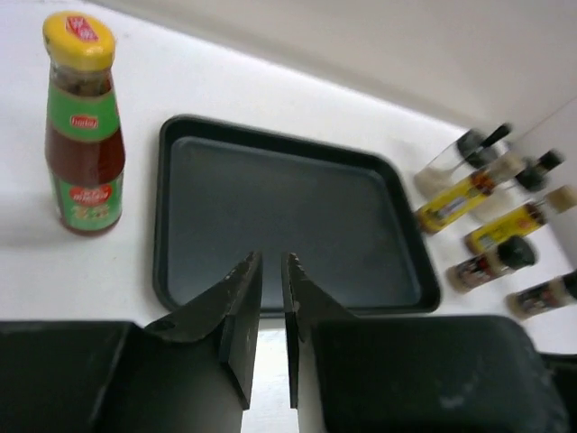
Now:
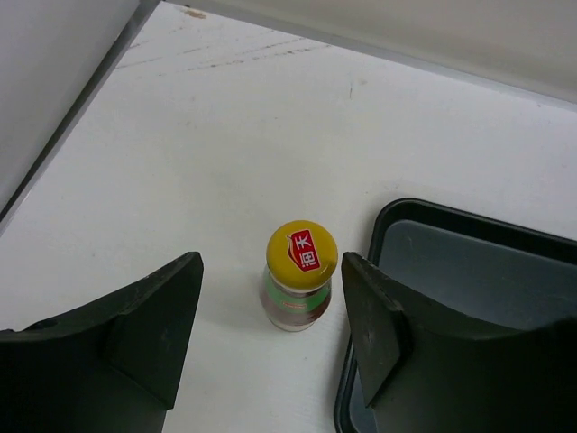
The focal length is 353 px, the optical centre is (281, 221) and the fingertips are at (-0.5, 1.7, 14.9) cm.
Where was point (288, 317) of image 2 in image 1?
[80, 158]
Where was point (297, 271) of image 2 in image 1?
[75, 42]
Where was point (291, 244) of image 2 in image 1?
[68, 22]
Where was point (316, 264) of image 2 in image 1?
[95, 38]
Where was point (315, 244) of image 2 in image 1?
[91, 26]
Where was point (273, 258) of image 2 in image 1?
[50, 29]
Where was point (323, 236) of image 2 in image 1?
[99, 26]
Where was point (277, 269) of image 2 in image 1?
[54, 39]
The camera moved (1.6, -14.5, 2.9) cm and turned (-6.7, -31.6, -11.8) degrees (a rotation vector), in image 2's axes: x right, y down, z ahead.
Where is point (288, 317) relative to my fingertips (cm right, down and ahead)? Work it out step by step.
Same point in image 1: (80, 158)
Lens distortion: small
Without the rotation = (80, 158) rotated by (6.7, 31.6, 11.8) degrees = (308, 107)
Disparity in y = 107 - 317 = -210 px
Pixels from centre = 107 - 221 = -114 px
Depth = (focal length × move down - pixels from centre × move ahead) / disparity = (353 × (-14.5) - (-114) × 2.9) / (-210) = (-5118.5 - (-330.6)) / (-210) = -4787.9 / (-210) = 22.8 cm
Right of the camera = (x - centre x) × depth / focal length = (288 - 281) × 22.8 / 353 = 0.5 cm
Down from the camera = (y - centre y) × depth / focal length = (317 - 221) × 22.8 / 353 = 6.2 cm
Offset = (right, down, depth) - fingertips = (0.5, 6.2, 22.8) - (-0.5, 1.7, 14.9) = (1.0, 4.5, 7.9) cm
Would the fingertips close on that exact spot? no
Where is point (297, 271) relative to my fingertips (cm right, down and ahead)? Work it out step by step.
Same point in image 1: (75, 42)
Lens distortion: small
Without the rotation = (75, 42) rotated by (6.7, 31.6, 11.8) degrees = (324, -6)
Disparity in y = -6 - 271 = -277 px
Pixels from centre = -6 - 221 = -227 px
Depth = (focal length × move down - pixels from centre × move ahead) / disparity = (353 × (-14.5) - (-227) × 2.9) / (-277) = (-5118.5 - (-658.3)) / (-277) = -4460.2 / (-277) = 16.1 cm
Right of the camera = (x - centre x) × depth / focal length = (297 - 281) × 16.1 / 353 = 0.7 cm
Down from the camera = (y - centre y) × depth / focal length = (271 - 221) × 16.1 / 353 = 2.3 cm
Offset = (right, down, depth) - fingertips = (0.7, 2.3, 16.1) - (-0.5, 1.7, 14.9) = (1.2, 0.6, 1.2) cm
Would the fingertips close on that exact spot? maybe
